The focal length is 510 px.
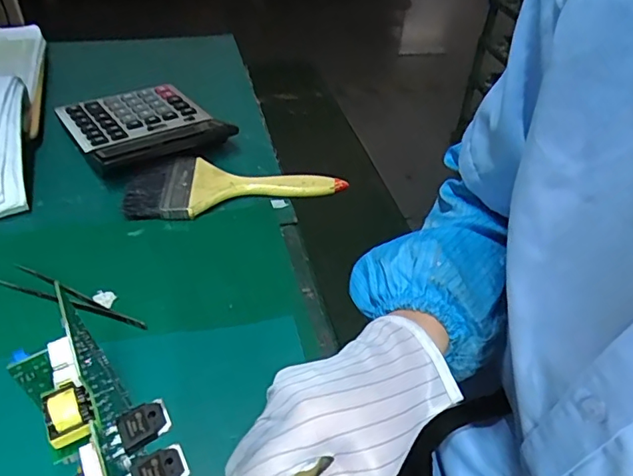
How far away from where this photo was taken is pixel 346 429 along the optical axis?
9.74 inches

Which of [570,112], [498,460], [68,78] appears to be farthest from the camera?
[68,78]

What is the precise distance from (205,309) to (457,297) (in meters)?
0.196

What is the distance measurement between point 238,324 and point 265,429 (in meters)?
0.140

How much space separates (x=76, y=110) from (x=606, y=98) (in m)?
0.548

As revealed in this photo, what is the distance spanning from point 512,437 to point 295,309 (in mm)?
189

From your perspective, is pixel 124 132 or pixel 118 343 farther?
pixel 124 132

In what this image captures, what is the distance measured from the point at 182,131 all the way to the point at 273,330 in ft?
0.917

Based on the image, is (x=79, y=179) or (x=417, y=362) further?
(x=79, y=179)

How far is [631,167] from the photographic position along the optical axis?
233mm

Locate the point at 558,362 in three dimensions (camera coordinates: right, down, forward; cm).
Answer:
(11.9, 6.1, 25.0)

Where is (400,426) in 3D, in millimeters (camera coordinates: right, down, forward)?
(43, 98, 259)

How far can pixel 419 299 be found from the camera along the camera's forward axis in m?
0.323

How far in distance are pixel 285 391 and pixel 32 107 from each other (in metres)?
0.517

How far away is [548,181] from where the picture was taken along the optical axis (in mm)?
258

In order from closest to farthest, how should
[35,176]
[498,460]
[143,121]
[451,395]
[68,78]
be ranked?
[451,395], [498,460], [35,176], [143,121], [68,78]

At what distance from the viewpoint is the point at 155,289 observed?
0.413 meters

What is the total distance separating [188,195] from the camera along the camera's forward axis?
0.486 meters

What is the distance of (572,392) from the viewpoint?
0.237 meters

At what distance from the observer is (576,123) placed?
246 millimetres

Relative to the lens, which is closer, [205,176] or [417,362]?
[417,362]

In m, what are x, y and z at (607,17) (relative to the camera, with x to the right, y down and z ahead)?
(0.126, -0.095, 0.230)

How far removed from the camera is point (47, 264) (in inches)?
16.50
